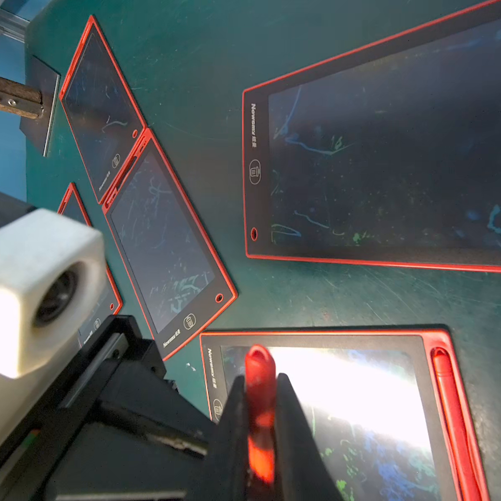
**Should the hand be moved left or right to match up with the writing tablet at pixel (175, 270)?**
Left.

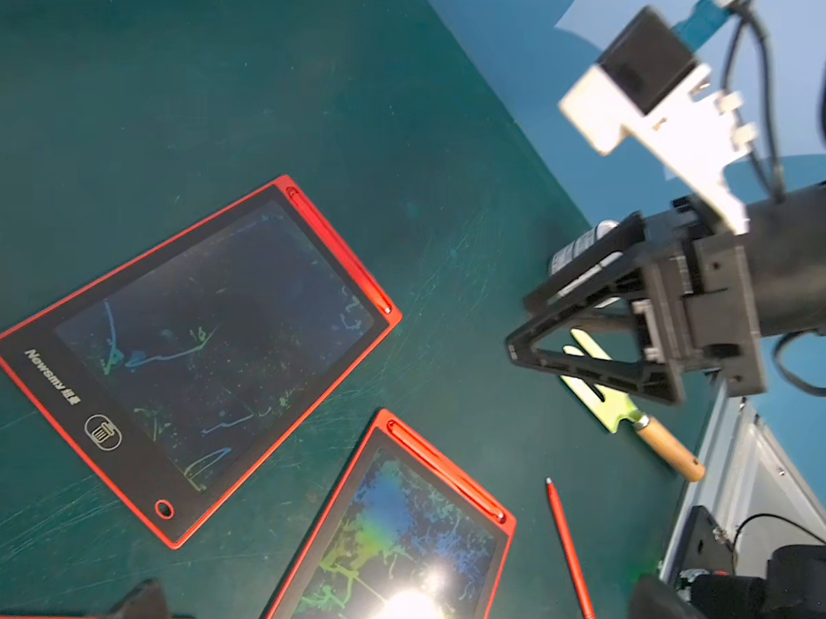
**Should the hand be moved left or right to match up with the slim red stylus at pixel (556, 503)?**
Right.

